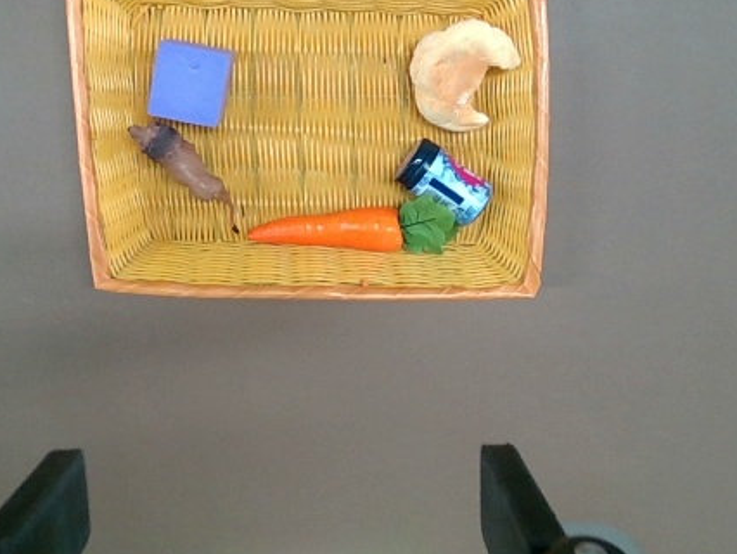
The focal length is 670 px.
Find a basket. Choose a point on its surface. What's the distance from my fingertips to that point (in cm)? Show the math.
Where the fingertips would meet: pixel (286, 456), depth ~ 16.4 cm
Basket: pixel (317, 130), depth ~ 62.4 cm
Forward = object depth - fingertip depth = 62.4 - 16.4 = 46.0 cm
Right of the fingertips ~ -0.2 cm
Down from the fingertips ~ -13.6 cm
Straight-line distance = sqrt(forward**2 + right**2 + down**2) = sqrt(46.0**2 + (-0.2)**2 + (-13.6)**2) = 48.0 cm
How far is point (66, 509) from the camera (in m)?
0.14
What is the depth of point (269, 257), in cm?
61.7
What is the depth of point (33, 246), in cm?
64.4
